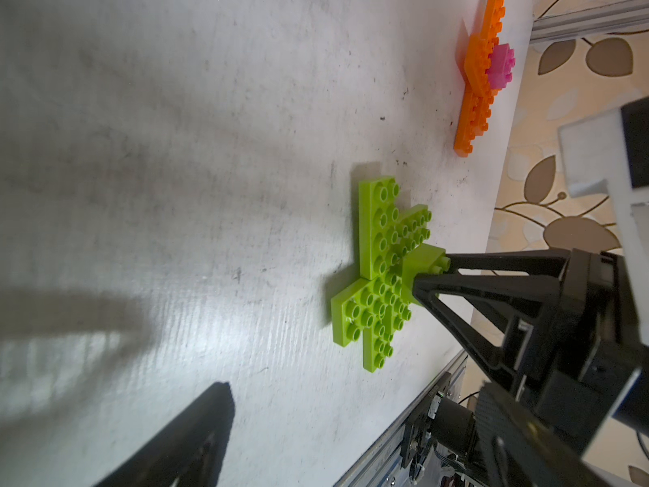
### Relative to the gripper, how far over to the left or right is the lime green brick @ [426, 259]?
right by 5.1 cm

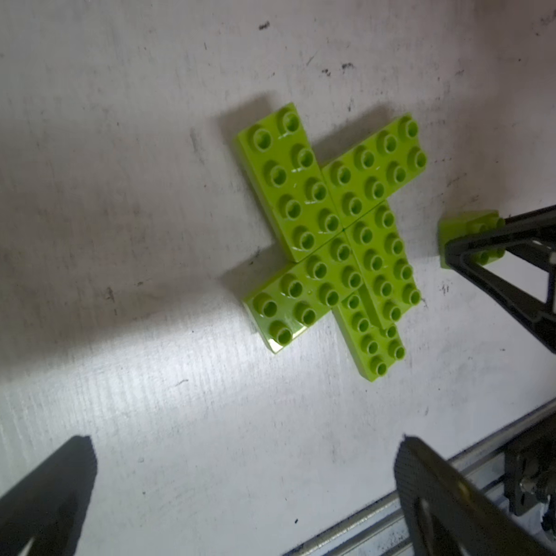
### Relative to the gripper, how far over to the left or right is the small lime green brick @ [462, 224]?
right by 14.0 cm

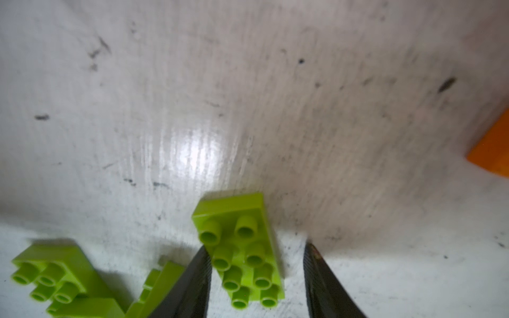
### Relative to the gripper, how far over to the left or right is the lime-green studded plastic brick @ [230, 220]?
left by 1.3 cm

